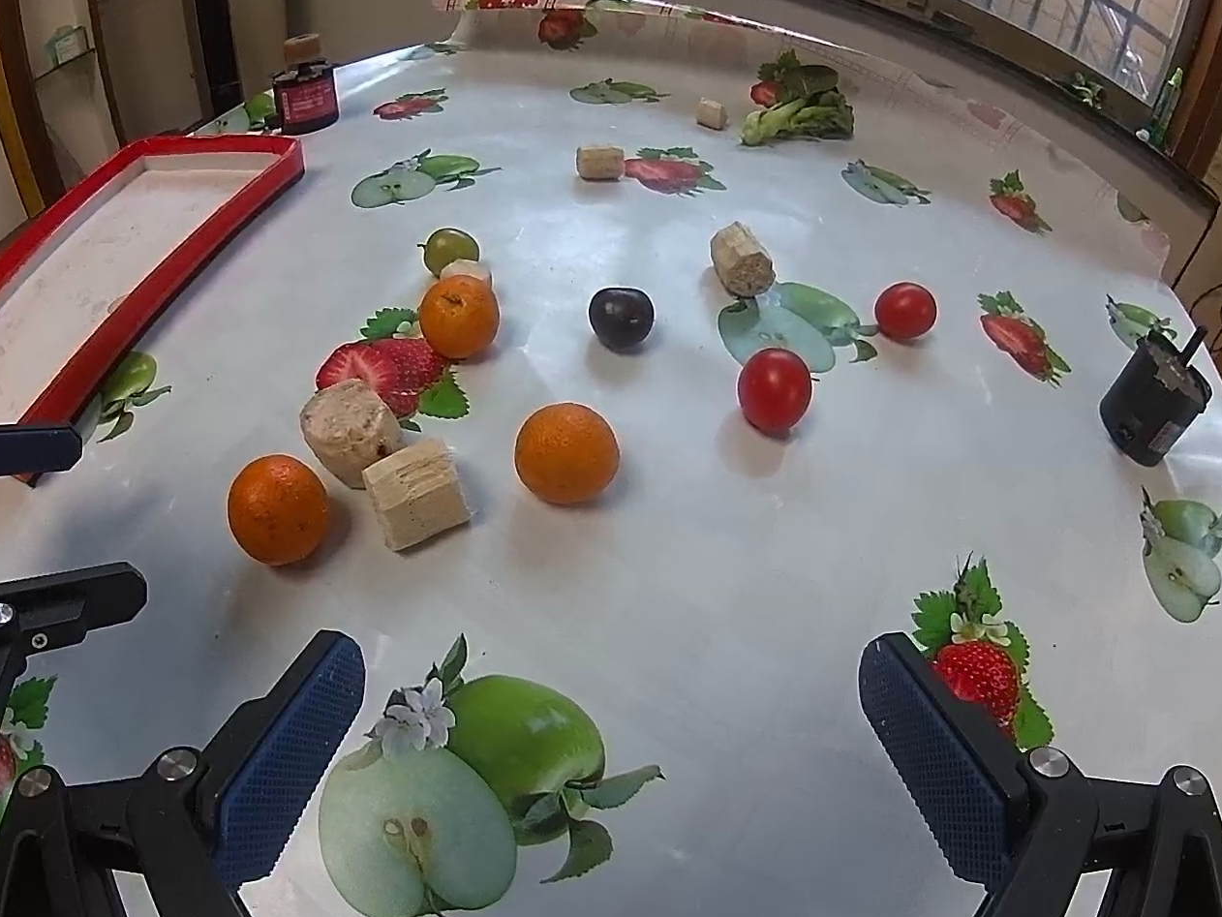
1. Give your best guess for how wide the tomato is.
31 mm.
2. Tell me how far into the scene the tray sits, measured from the camera.
224 mm.
3. distance from the blocks at column 380, row 467 to the tomato at column 774, row 390?
146 mm.
